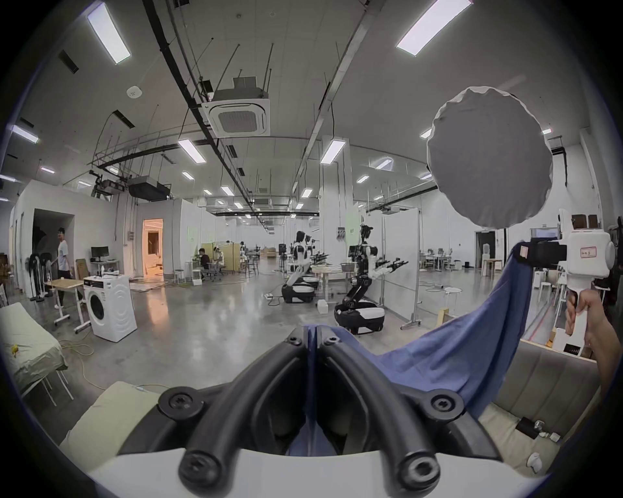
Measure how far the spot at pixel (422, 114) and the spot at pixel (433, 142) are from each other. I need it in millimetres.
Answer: I'd say 5059 mm.
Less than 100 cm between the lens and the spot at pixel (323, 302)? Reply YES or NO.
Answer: NO
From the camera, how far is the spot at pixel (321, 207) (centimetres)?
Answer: Estimated at 607.4 cm.
